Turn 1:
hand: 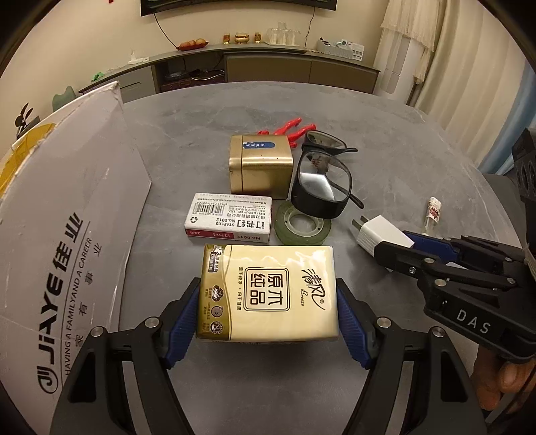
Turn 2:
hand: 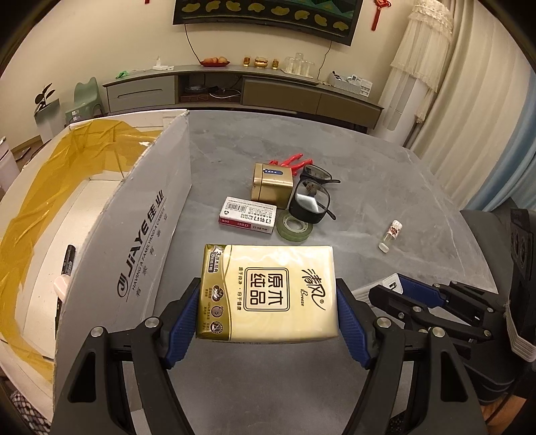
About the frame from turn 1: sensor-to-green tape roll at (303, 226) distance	16.7 cm
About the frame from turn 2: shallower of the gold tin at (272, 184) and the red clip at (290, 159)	the gold tin
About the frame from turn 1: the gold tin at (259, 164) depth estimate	15.2 cm
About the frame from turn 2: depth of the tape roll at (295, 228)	26.3 cm
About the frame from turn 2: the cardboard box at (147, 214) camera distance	15.1 cm
